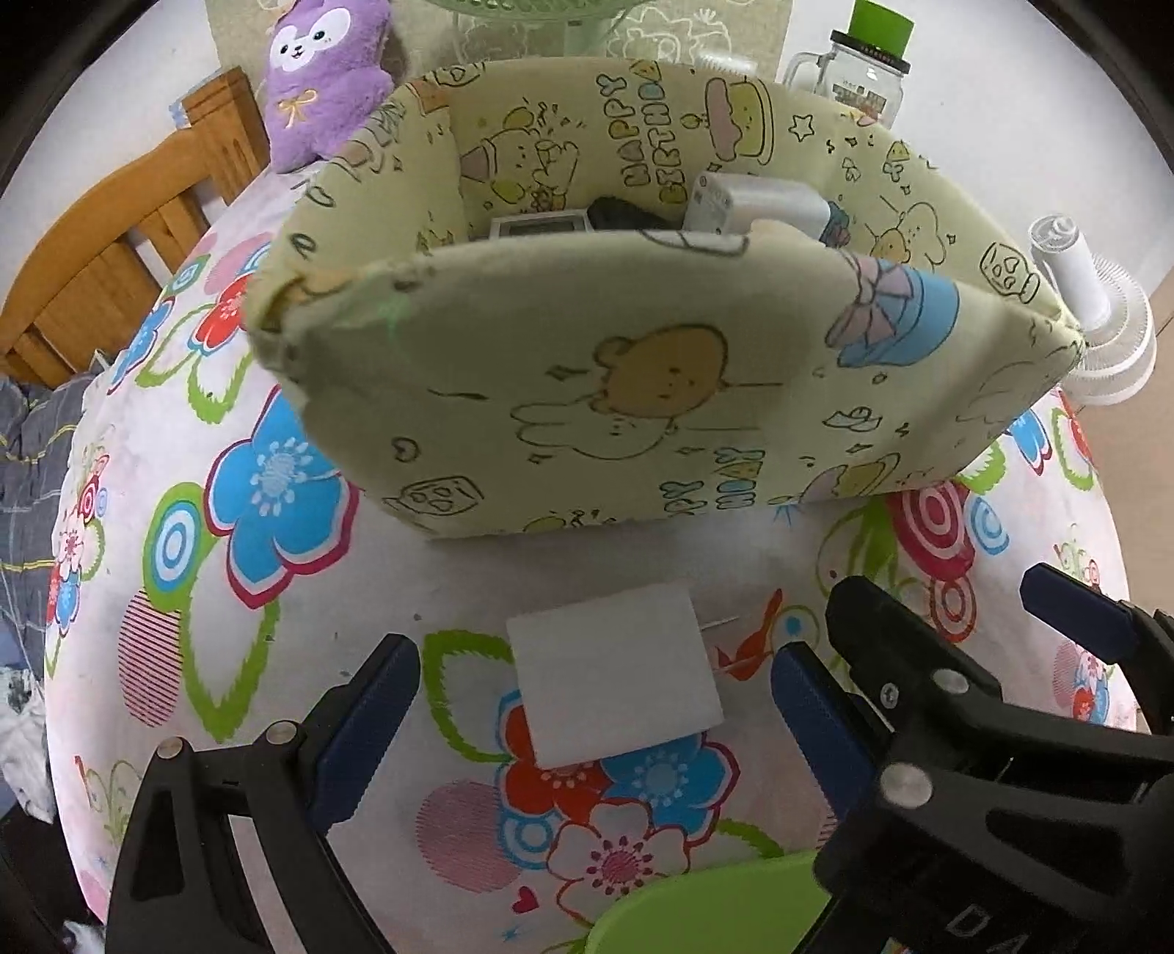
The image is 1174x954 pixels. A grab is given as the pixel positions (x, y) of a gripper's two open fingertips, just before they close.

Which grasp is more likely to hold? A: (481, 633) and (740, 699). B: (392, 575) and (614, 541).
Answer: A

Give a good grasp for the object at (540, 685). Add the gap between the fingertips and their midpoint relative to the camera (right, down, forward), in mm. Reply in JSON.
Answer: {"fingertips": [[489, 700], [724, 644]], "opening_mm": 68, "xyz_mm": [5, 44, 117]}

